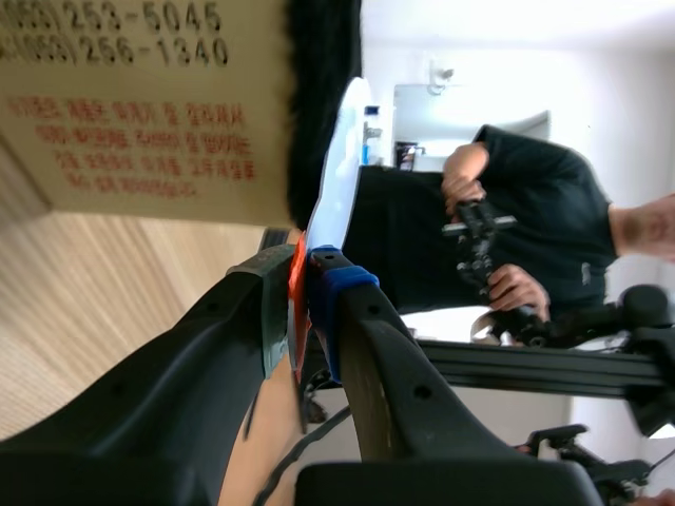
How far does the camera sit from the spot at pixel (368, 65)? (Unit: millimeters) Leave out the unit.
2221

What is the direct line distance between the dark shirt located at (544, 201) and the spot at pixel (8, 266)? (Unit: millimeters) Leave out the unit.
951

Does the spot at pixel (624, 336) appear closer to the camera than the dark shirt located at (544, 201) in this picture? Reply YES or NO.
YES

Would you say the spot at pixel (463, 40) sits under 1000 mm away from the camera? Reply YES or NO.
NO

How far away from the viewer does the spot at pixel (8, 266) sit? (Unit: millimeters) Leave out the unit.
146

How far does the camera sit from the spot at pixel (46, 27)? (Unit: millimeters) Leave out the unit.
99

